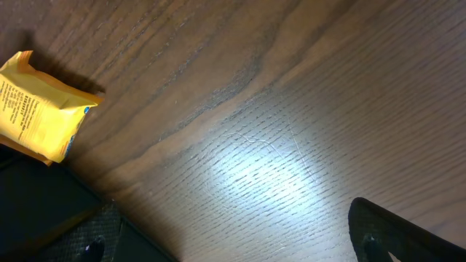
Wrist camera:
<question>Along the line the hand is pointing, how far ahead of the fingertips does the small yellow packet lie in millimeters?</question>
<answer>72 mm.</answer>
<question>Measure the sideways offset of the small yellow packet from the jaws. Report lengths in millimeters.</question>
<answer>122 mm left.</answer>
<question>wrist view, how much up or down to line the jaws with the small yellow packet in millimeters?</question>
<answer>22 mm up.</answer>
